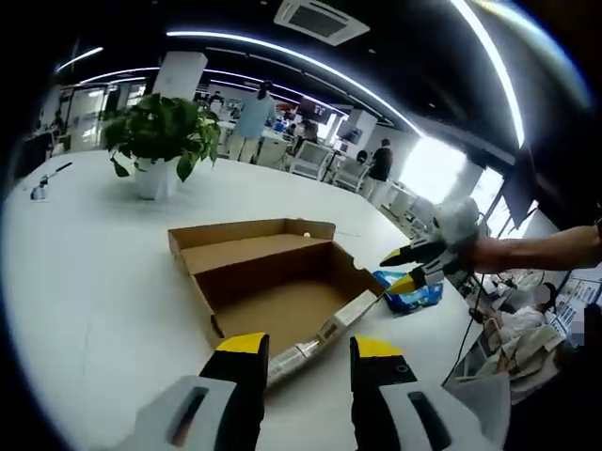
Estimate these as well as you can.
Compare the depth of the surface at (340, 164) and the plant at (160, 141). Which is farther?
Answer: The surface at (340, 164), by depth.
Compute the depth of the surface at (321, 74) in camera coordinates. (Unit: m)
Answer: It's about 3.460 metres away.
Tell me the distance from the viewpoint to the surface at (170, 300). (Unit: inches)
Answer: It's about 9.8 inches away.
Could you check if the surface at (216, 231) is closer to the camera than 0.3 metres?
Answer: No.
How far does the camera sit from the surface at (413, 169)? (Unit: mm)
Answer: 4378 millimetres or so.
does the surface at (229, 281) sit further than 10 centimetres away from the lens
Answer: Yes.
